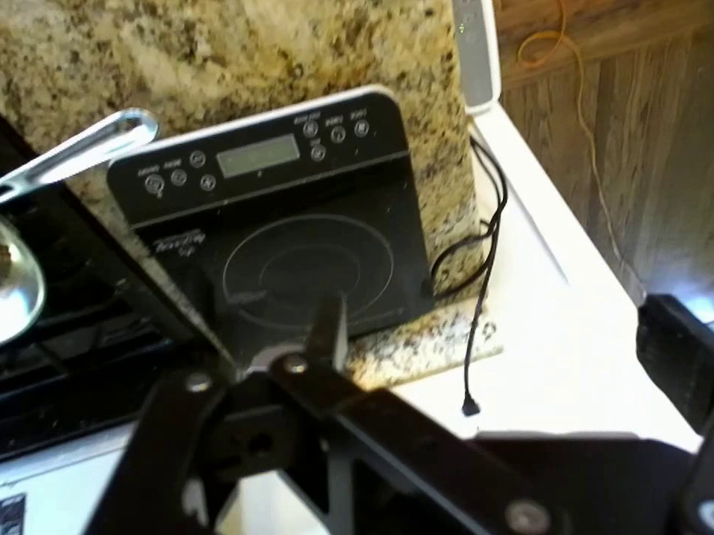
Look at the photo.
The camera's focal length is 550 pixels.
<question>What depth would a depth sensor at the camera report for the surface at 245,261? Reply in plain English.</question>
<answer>Roughly 24.1 inches from the viewpoint.</answer>
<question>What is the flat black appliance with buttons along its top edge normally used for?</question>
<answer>It is normally used for heating pots and pans to cook food.</answer>
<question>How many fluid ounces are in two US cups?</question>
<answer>There are 16 US fluid ounces in two US cups.</answer>
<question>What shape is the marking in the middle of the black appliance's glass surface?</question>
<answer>The marking is a circle with a smaller circle inside it.</answer>
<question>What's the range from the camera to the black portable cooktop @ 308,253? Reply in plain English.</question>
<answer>Roughly 24.4 inches from the viewpoint.</answer>
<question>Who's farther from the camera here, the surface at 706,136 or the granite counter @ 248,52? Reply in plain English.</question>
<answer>I think the surface at 706,136.</answer>
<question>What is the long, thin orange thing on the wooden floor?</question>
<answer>An orange cord or cable</answer>
